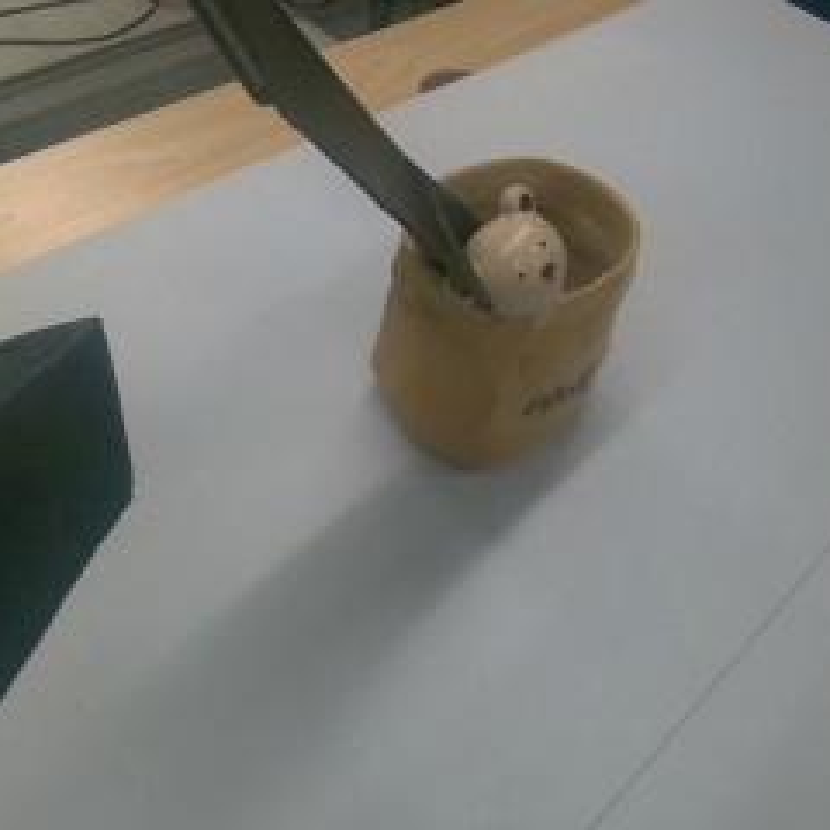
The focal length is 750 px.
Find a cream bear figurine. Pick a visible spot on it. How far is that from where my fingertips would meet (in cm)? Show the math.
Where the fingertips would meet: pixel (482, 382), depth ≈ 10.8 cm
Cream bear figurine: pixel (520, 261), depth ≈ 19.1 cm
Ahead = object depth − fingertip depth = 19.1 − 10.8 = 8.3 cm
Right of the fingertips ≈ 1.3 cm
Down from the fingertips ≈ -3.5 cm
Total distance = √(ahead² + right² + down²) = √(8.3² + 1.3² + (-3.5)²) = 9.1 cm
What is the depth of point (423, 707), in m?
0.220
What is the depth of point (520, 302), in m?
0.195
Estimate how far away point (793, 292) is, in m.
0.344
